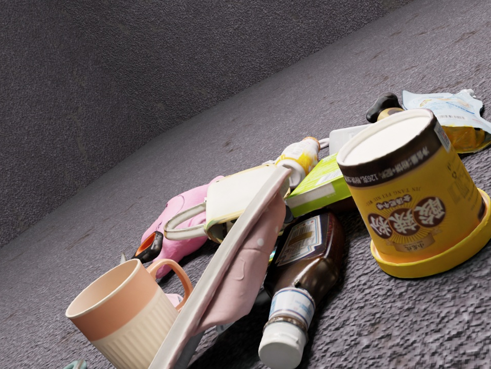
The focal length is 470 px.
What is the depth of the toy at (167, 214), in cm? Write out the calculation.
Edges: (141, 241), (223, 175)
Real size ~ 17.2 cm
Apparent size = sqrt((223 - 141)**2 + (241 - 175)**2) = 105 px
Distance from the camera = focal length * real size / apparent size = 470 * 17.2 / 105 = 77.0 cm
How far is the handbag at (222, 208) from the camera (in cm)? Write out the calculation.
Edges: (180, 240), (271, 163)
Real size ~ 17.0 cm
Apparent size = sqrt((271 - 180)**2 + (240 - 163)**2) = 119 px
Distance from the camera = focal length * real size / apparent size = 470 * 17.0 / 119 = 67.1 cm
